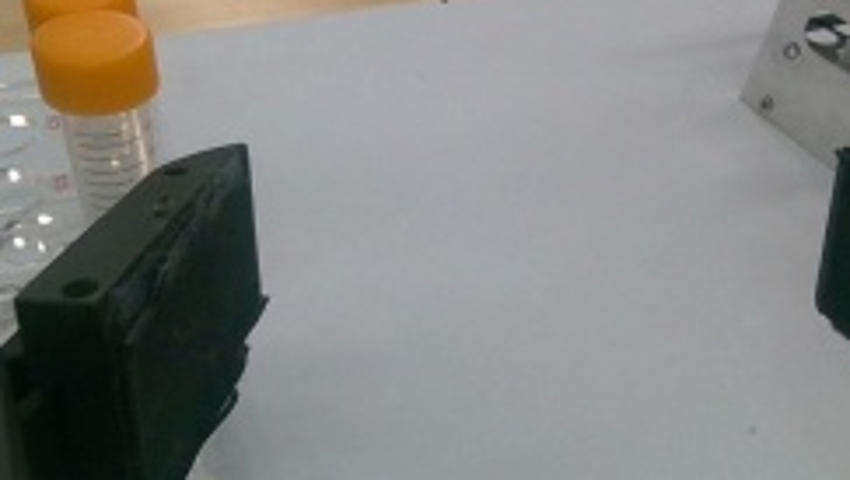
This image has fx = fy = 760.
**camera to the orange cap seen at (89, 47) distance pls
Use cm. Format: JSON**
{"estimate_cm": 13.6}

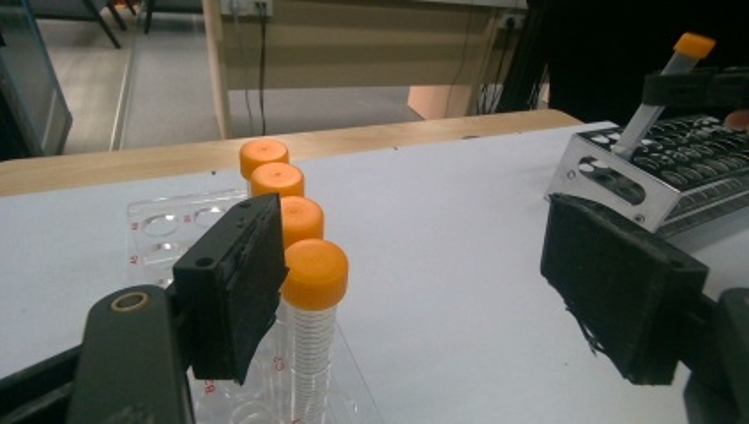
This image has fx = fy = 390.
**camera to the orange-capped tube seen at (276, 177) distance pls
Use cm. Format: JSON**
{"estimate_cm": 14.9}

